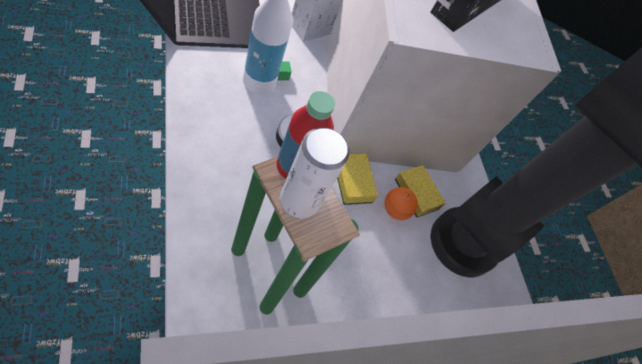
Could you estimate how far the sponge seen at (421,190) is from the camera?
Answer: 1.013 meters
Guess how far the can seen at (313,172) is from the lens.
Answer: 0.518 meters
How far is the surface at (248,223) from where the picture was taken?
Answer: 0.750 meters
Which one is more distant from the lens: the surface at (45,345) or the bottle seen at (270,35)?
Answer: the surface at (45,345)
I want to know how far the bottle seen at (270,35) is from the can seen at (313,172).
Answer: 0.487 meters
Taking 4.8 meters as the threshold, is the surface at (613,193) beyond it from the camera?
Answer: nope
